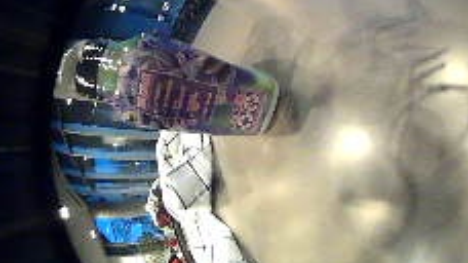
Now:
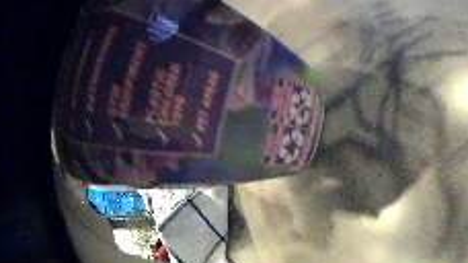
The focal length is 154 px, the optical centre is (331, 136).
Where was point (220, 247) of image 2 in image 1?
[206, 194]
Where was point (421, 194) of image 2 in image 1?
[284, 121]
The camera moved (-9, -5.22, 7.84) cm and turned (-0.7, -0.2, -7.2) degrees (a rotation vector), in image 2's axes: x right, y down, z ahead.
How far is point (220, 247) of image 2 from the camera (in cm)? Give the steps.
Match in image 1: (206, 194)
Lens distortion: too large to triangulate
Estimated depth ~ 11.7 cm
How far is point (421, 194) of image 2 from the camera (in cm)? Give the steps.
Match in image 1: (284, 121)
Lens distortion: too large to triangulate
Estimated depth ~ 7.0 cm
